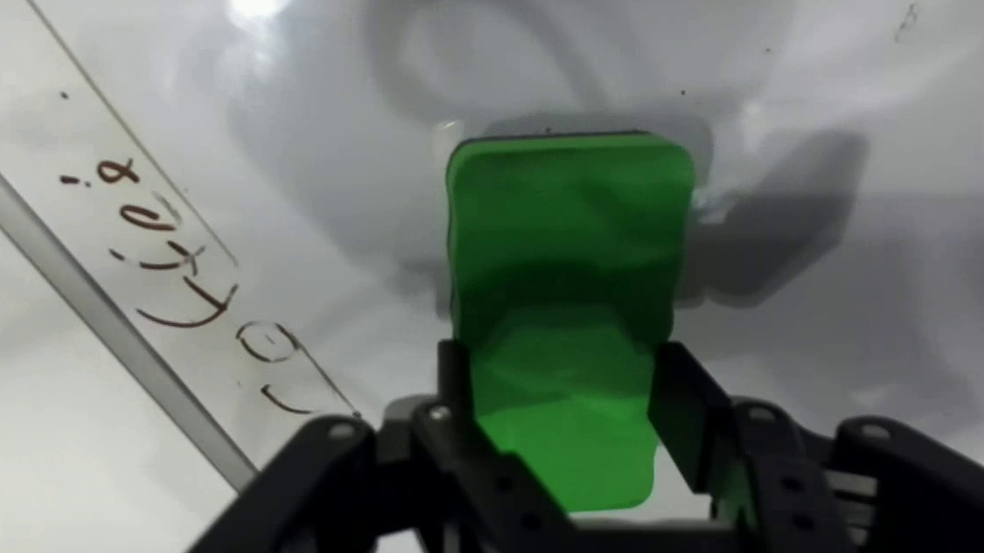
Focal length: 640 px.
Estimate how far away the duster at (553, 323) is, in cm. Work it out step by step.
True size: about 5.4 cm
Endpoints: (454, 325), (672, 321)
Apparent size = sqrt((672 - 454)^2 + (325 - 321)^2) = 218 px
Depth = focal length * true size / apparent size = 640 * 5.4 / 218 = 15.9 cm
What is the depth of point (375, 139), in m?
0.175
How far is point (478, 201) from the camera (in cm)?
14.5
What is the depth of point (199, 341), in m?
0.215
